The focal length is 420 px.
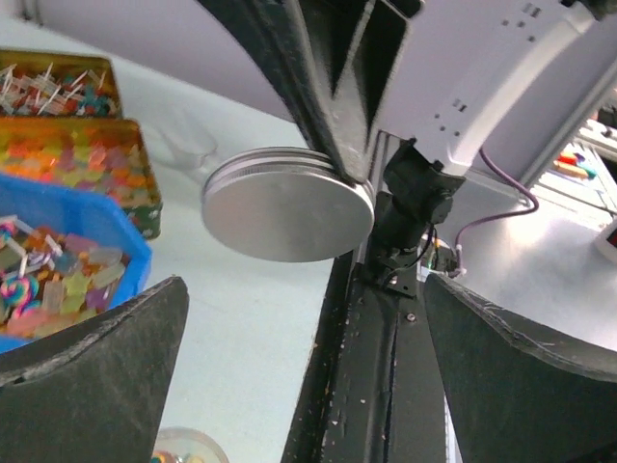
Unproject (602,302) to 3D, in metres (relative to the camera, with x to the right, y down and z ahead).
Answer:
(0.451, 0.109, 0.630)

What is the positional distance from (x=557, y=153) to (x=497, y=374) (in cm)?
80.8

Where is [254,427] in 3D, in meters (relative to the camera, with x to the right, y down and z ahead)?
(-0.047, 0.173, 0.363)

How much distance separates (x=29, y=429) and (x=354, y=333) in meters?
0.416

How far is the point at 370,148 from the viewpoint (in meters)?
0.178

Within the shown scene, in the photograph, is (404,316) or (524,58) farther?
(404,316)

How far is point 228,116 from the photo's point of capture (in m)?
0.713

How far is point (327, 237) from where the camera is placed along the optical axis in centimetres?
20.7

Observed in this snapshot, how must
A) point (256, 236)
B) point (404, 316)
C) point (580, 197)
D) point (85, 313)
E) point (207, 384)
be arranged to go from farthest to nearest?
point (580, 197) > point (404, 316) > point (207, 384) > point (85, 313) > point (256, 236)

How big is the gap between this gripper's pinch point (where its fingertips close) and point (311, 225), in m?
0.054

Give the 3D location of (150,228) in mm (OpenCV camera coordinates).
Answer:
(-177, -4, 463)

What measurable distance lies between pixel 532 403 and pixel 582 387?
0.054ft

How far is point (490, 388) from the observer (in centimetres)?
9.3

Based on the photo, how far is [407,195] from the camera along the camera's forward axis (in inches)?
19.56

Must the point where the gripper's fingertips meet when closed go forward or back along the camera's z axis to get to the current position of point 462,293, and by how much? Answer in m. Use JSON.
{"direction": "back", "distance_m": 0.033}

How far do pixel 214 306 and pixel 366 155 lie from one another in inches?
12.27

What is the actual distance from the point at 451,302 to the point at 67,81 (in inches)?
27.00

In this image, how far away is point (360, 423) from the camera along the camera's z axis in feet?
1.280

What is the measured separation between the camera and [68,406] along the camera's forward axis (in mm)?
77

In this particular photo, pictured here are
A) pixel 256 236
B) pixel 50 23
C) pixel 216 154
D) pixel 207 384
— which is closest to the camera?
pixel 256 236

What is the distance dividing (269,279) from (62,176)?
0.913 ft

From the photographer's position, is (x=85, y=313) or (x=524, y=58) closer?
(x=85, y=313)

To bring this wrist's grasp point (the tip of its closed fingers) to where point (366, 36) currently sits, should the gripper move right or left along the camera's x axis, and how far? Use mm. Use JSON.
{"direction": "right", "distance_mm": 28}

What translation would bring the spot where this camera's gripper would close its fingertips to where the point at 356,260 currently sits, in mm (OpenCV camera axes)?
(65, 21, 398)

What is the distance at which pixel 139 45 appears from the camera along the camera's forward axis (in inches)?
31.92

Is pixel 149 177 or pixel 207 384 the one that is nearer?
pixel 207 384

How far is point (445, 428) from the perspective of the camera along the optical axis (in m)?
0.408
